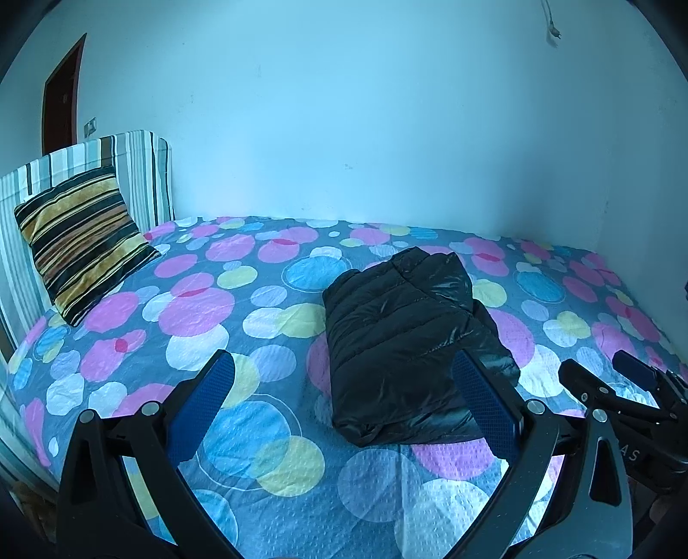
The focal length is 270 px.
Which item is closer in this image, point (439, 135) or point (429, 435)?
point (429, 435)

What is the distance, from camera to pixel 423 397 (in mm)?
208

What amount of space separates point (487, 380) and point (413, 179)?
83.8 centimetres

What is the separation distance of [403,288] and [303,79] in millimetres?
783

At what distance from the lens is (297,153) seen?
0.824m

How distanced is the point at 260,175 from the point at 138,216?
51.7 centimetres

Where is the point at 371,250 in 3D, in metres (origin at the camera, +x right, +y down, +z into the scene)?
(0.072, -0.074, 0.714)

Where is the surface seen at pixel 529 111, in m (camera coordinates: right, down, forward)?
(0.637, -0.574, 0.610)

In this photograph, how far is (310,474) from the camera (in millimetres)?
224

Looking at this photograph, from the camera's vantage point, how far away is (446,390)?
0.678 feet

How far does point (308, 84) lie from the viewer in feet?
2.288

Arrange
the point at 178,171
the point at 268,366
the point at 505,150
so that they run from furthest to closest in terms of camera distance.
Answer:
1. the point at 178,171
2. the point at 505,150
3. the point at 268,366

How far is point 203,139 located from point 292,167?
40.3 cm

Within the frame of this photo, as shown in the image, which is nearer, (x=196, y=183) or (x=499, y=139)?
(x=499, y=139)

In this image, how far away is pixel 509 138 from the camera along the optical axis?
68.0 cm

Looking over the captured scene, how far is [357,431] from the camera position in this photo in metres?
0.223

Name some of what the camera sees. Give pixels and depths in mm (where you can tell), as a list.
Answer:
- spotted bedspread (207, 310): 480 mm
- striped cushion (82, 241)
- folded black jacket (409, 348): 243 mm

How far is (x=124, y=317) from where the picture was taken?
1.433 ft
